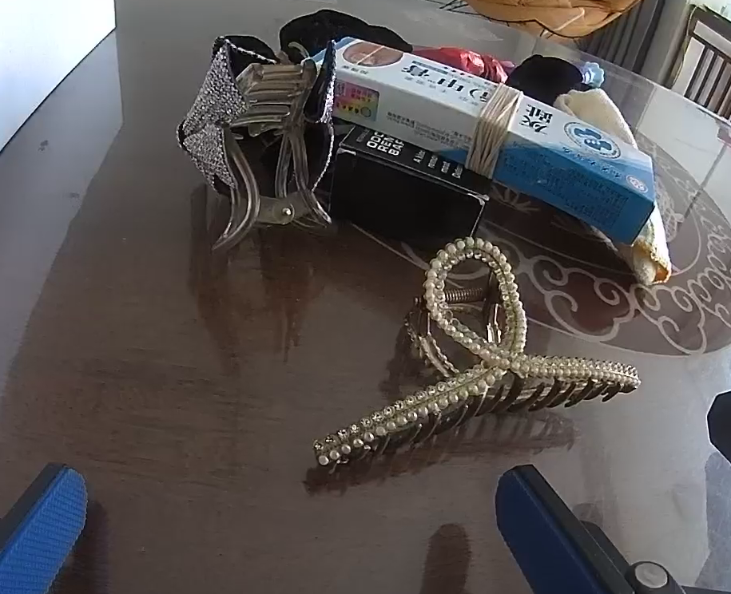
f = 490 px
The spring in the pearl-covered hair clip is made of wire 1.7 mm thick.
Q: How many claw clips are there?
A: There are two claw clips.
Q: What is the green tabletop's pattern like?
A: The tabletop is brown, with pale swirls
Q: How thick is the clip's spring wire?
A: 1.7 mm
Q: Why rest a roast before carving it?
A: Resting helps the meat keep more of its juices when it is cut.
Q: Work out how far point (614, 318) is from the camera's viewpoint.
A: About 186 mm.
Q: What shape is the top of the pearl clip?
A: A rounded loop
